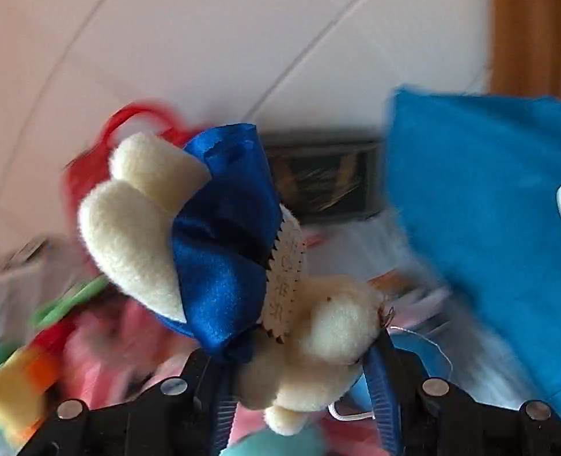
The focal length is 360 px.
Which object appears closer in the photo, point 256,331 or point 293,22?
point 256,331

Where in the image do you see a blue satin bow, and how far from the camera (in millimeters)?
(227, 249), 85 millimeters

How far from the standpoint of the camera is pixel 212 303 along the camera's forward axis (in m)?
0.077

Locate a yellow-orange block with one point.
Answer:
[12, 394]

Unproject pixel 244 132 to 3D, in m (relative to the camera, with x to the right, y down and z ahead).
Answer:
(-0.010, -0.027, 0.098)

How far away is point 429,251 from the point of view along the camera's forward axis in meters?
0.494

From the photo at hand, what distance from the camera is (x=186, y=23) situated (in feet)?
1.995

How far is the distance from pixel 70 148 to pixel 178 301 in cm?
74.5

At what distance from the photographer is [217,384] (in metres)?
0.079

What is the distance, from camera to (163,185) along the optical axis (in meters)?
0.082

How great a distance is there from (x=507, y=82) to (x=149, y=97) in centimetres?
87.3

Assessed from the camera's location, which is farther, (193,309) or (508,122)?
(508,122)

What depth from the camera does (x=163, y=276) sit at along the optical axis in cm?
7.5

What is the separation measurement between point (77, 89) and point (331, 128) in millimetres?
578

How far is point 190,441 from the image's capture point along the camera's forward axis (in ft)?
0.210

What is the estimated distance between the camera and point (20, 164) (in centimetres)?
62.9

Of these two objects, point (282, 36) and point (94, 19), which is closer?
point (94, 19)

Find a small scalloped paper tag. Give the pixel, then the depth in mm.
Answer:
(288,284), 100 mm

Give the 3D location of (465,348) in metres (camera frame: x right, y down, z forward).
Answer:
(0.243, 0.160, 0.405)

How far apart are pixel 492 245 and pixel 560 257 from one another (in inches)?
3.94
